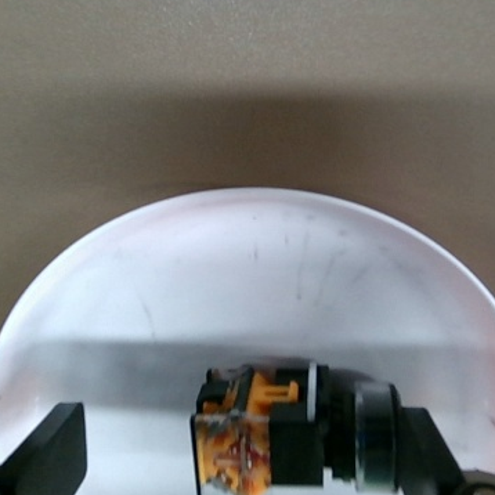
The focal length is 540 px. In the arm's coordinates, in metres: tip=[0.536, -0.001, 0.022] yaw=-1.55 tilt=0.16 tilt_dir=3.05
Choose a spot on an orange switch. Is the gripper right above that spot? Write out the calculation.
Orange switch: at (279, 433)
Spot straight below the gripper: (248, 415)
Offset right in the picture ≈ 0.010 m
Offset up in the picture ≈ -0.003 m
Picture right, in the arm's axes = (cos(yaw), sin(yaw)) = (cos(-1.55), sin(-1.55)) = (0.021, -1.000)
Picture up, in the arm's axes = (-sin(yaw), cos(yaw)) = (1.000, 0.021)
Move = offset right × picture right + offset up × picture up = 0.010 × (0.021, -1.000) + (-0.003) × (1.000, 0.021) = (-0.003, -0.010) m
Target = tip + move = (0.536, -0.001) + (-0.003, -0.010) = (0.533, -0.011) m
Distance to move = √((-0.003)² + (-0.010)²) = 0.010 m
Lined up (within 0.02 m)? 0.010 < 0.02, so yes
